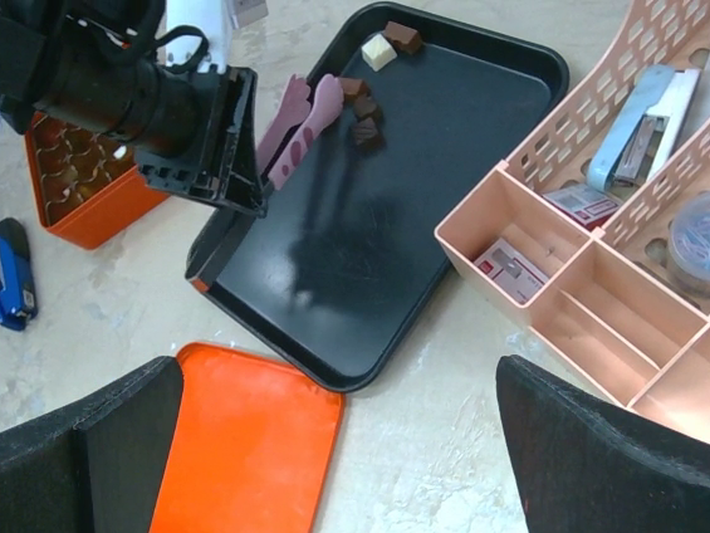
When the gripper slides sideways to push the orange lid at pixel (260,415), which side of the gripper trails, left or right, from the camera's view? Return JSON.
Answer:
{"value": "right"}
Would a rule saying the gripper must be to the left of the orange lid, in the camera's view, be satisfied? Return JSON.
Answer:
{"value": "no"}
